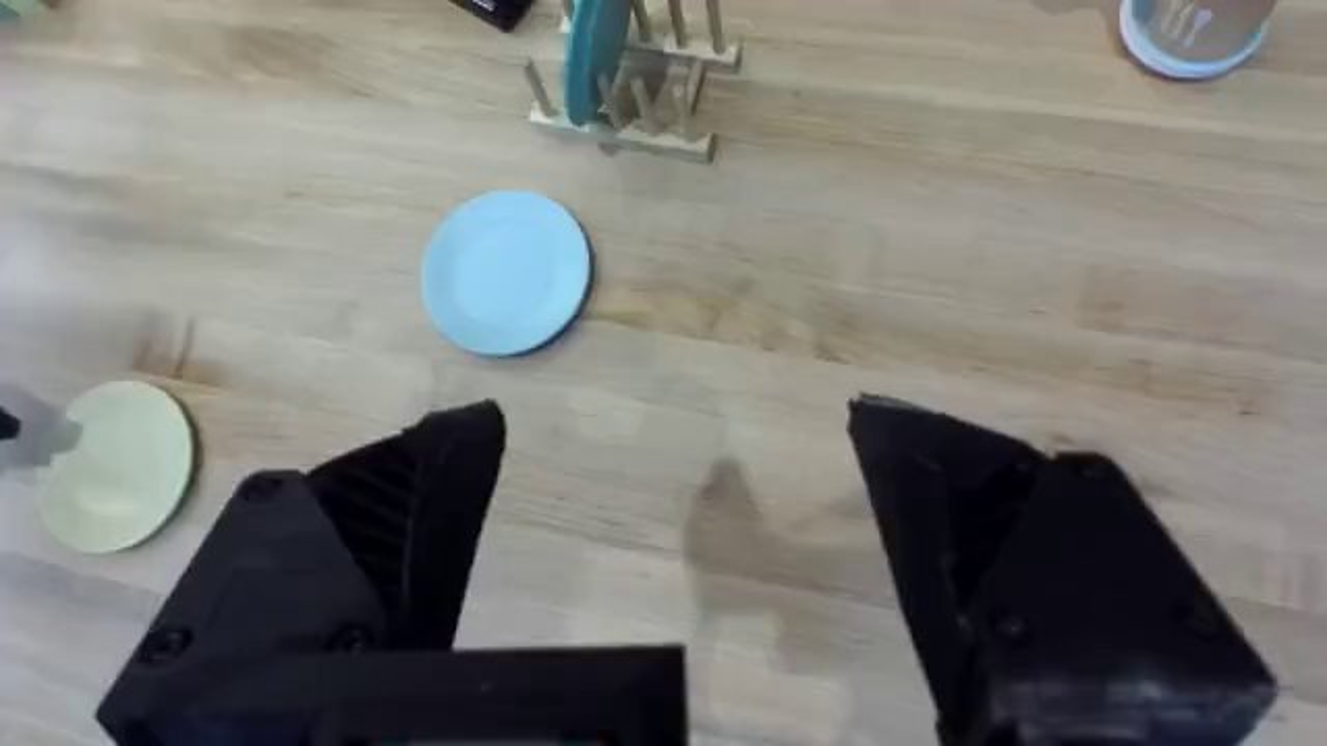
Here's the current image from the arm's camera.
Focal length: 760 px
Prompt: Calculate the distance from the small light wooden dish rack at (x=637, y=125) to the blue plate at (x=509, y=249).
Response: 11.9 centimeters.

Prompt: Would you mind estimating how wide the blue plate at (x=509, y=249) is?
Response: 11.4 centimeters.

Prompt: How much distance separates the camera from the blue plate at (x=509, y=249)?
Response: 50.7 centimeters.

